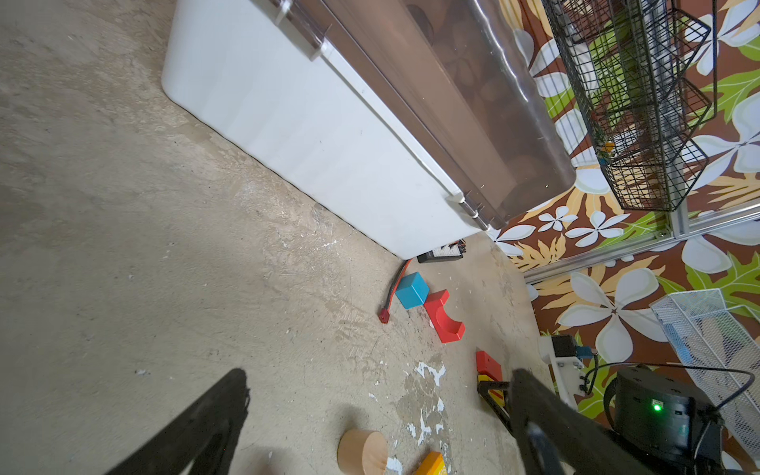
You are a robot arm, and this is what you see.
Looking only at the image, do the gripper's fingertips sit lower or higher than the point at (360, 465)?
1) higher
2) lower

1) higher

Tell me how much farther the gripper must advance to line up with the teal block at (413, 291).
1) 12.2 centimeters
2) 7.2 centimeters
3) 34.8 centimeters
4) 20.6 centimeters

4) 20.6 centimeters

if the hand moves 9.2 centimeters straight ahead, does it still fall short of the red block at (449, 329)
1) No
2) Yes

2) Yes

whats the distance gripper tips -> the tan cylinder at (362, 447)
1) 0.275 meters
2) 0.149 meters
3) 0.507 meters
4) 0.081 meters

2) 0.149 meters

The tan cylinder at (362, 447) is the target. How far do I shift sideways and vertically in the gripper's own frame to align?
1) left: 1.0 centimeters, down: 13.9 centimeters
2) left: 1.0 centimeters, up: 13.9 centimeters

1) left: 1.0 centimeters, down: 13.9 centimeters

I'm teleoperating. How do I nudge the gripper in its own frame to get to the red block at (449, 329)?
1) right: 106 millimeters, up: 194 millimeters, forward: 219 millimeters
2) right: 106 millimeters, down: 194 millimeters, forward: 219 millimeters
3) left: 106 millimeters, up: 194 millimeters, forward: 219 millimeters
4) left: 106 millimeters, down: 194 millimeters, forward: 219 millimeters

2) right: 106 millimeters, down: 194 millimeters, forward: 219 millimeters

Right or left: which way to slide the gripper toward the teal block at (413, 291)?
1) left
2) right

2) right

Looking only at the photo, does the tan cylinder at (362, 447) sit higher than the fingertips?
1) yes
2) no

2) no

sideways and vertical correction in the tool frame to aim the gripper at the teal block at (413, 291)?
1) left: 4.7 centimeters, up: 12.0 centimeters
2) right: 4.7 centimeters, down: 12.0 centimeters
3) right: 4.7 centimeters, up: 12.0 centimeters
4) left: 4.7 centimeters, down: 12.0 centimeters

2) right: 4.7 centimeters, down: 12.0 centimeters

